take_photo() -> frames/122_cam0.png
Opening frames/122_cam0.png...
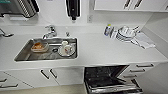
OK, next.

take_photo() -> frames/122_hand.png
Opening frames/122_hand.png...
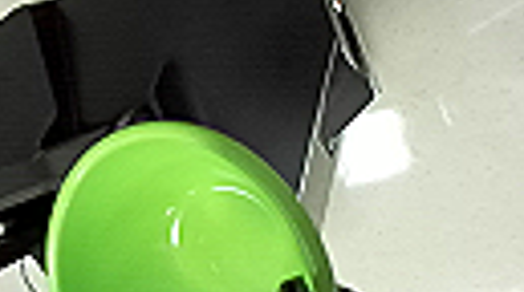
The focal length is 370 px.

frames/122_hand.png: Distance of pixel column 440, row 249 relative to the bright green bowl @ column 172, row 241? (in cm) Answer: about 67.3 cm
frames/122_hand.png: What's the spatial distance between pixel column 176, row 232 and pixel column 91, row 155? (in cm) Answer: about 5.6 cm
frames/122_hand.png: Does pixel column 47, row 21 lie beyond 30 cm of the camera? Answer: yes
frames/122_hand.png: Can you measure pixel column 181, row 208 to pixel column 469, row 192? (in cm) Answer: about 65.5 cm
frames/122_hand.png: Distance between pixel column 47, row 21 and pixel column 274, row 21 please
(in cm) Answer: about 39.1 cm
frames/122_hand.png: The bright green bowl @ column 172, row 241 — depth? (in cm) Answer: about 18.0 cm
